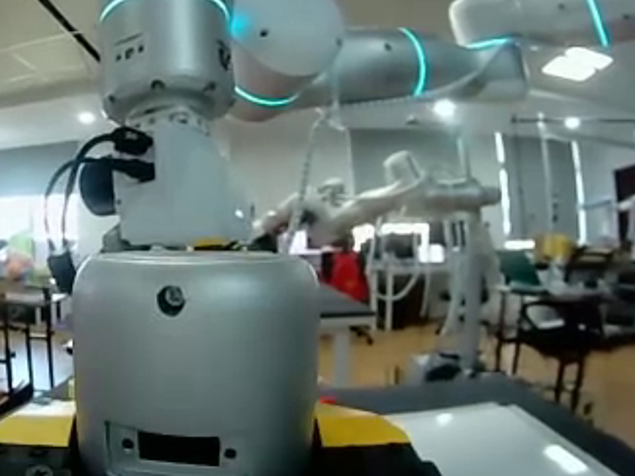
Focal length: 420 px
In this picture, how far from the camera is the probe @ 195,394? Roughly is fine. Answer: Roughly 3 inches
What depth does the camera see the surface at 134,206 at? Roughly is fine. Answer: Roughly 9 inches
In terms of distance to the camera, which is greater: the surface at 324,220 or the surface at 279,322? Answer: The surface at 324,220
